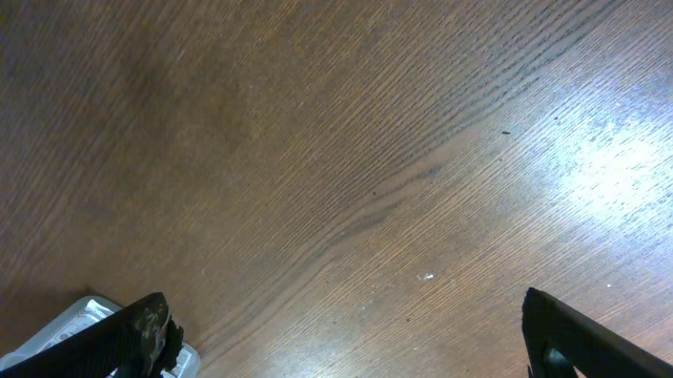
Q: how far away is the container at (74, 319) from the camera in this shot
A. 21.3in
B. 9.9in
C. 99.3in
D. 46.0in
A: B
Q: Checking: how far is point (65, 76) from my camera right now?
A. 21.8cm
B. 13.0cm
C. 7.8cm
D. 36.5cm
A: A
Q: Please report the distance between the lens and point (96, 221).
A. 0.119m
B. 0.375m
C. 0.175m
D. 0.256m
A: D
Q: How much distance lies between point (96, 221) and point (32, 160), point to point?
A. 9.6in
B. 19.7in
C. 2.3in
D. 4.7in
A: C
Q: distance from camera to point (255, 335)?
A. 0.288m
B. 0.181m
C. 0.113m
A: A
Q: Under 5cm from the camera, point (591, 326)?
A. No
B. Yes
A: A
